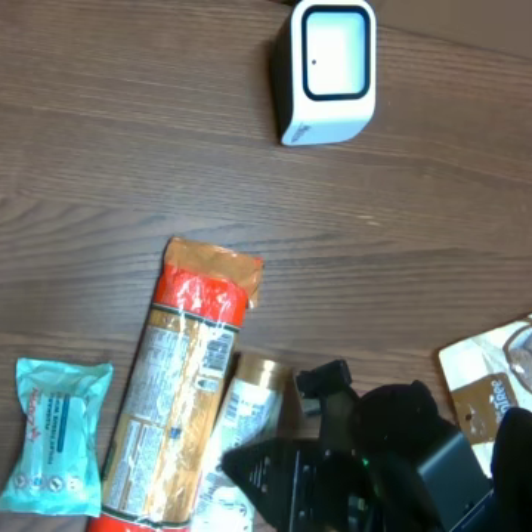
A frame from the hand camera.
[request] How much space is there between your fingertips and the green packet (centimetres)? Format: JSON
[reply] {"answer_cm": 3.9}
